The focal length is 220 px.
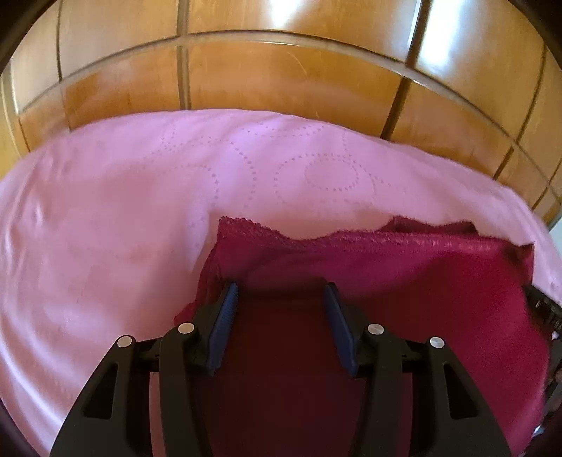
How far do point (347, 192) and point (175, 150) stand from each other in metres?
0.194

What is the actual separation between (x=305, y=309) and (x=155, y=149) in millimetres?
237

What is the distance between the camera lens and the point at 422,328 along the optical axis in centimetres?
11.3

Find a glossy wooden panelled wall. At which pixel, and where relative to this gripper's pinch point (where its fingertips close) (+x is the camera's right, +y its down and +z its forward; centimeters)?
(281, 70), offset (-0.6, -31.2, 15.5)

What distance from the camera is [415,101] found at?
0.293 metres

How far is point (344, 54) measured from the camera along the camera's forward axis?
0.254 meters

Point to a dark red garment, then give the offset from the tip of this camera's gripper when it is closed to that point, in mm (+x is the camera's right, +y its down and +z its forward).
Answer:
(404, 292), offset (83, 3, 2)

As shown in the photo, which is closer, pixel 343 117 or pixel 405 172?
pixel 405 172

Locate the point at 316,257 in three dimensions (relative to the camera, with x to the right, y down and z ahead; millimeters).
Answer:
(18, 11, 123)

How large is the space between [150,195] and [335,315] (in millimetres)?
175

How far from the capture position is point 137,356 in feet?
0.194

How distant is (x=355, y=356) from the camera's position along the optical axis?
0.067 metres

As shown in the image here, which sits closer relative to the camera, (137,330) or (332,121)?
(137,330)

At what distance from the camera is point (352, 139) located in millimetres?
277

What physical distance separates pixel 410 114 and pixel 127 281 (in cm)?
47.4

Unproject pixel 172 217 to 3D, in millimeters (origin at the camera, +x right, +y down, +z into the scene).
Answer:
(-86, -16, 152)

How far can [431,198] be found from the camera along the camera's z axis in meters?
0.227

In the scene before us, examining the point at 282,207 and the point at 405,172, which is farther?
the point at 405,172

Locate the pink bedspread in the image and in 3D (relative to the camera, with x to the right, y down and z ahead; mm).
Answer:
(123, 211), at (-140, -23, 150)

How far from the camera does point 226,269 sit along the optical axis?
0.121 meters
